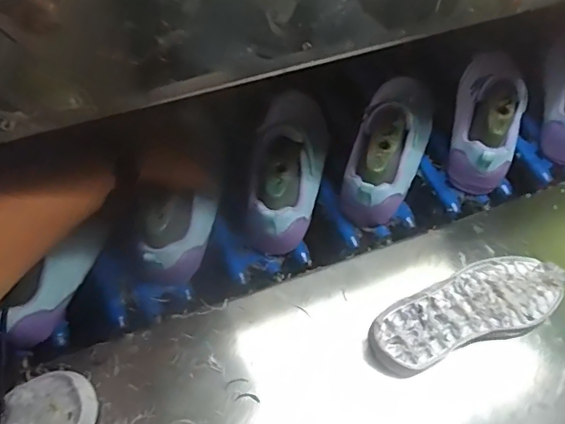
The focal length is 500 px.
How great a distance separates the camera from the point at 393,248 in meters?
0.552

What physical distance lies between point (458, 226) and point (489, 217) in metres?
0.049

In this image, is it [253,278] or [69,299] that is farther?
[253,278]

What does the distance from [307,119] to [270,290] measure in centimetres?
22.3

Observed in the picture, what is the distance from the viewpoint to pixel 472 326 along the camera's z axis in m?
0.496

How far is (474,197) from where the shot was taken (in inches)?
25.12

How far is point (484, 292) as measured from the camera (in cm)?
51.9

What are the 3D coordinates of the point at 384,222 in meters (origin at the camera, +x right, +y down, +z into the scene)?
(0.117, 0.014, 0.593)

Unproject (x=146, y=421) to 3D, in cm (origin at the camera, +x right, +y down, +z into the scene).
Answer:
(-12.3, 18.9, 43.2)

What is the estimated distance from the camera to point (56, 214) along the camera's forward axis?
13.68 inches

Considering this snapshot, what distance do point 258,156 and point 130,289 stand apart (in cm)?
20.3

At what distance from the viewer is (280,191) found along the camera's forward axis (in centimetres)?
51.3

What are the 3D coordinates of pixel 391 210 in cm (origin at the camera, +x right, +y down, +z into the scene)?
(12.4, 0.0, 58.8)

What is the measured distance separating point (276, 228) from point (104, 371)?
218mm

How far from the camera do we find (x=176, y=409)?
17.29 inches

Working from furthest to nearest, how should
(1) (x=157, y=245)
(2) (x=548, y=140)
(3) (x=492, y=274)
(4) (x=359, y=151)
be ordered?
(2) (x=548, y=140)
(4) (x=359, y=151)
(3) (x=492, y=274)
(1) (x=157, y=245)

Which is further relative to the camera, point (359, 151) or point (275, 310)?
point (359, 151)

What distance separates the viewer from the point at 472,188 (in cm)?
63.8

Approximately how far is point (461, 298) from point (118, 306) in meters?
0.359

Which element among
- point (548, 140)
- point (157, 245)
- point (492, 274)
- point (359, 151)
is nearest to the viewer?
point (157, 245)

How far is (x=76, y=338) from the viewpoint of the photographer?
516 millimetres

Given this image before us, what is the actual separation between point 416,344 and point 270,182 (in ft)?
0.699

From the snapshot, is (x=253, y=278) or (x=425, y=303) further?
(x=253, y=278)
